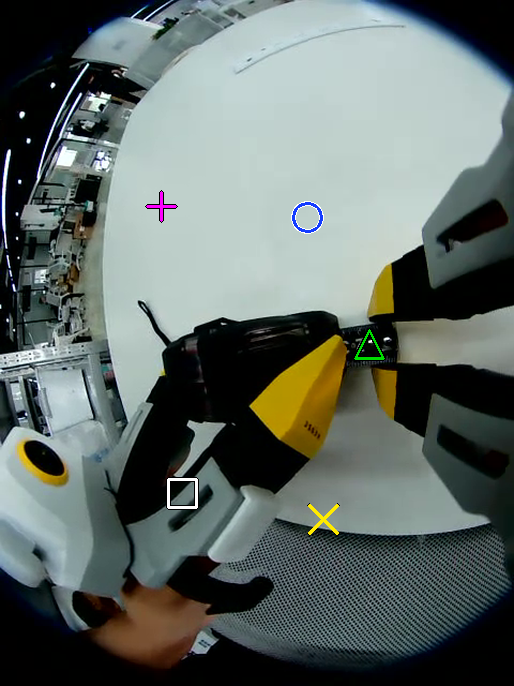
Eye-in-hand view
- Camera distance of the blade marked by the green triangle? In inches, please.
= 4.3
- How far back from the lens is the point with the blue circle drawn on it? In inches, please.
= 5.4
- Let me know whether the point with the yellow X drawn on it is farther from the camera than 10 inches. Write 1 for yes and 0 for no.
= 0
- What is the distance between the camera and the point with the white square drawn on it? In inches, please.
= 2.7
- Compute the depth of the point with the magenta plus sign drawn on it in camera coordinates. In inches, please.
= 9.3
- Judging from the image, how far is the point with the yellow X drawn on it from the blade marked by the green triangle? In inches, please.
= 6.7
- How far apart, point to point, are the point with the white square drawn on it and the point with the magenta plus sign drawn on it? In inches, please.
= 12.0
